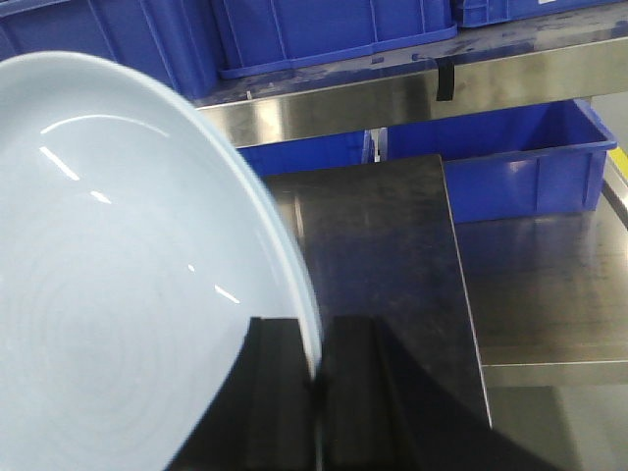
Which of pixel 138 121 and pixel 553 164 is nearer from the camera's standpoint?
pixel 138 121

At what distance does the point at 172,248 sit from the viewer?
162mm

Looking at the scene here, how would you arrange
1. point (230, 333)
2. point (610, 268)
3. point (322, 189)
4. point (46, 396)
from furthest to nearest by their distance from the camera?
point (610, 268) → point (322, 189) → point (46, 396) → point (230, 333)

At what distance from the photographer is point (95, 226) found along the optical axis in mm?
173

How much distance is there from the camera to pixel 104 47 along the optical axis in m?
0.641

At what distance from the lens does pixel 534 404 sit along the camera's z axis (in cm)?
111.7

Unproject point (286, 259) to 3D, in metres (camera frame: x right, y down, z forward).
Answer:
(-0.006, 0.009, 0.110)

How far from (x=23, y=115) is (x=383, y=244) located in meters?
0.348

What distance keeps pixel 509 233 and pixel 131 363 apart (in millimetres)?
934

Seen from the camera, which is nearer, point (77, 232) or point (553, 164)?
point (77, 232)

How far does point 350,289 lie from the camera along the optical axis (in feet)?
1.377

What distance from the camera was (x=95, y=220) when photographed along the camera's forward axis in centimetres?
17.2

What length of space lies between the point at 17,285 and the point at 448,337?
28.2 cm

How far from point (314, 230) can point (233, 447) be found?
436 mm

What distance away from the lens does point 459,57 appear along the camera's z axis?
0.548 meters

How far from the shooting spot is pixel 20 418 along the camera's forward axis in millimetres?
164

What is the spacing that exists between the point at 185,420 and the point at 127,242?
6.3 cm

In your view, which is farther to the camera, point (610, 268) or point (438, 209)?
point (610, 268)

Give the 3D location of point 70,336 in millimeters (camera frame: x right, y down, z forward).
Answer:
(-87, 42, 175)

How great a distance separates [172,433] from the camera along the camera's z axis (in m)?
0.149

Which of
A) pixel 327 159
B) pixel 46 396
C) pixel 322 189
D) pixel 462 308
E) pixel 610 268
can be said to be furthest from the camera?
pixel 327 159

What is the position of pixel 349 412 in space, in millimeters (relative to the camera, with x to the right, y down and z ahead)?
(6, 33, 83)

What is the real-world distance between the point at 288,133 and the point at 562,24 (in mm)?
361
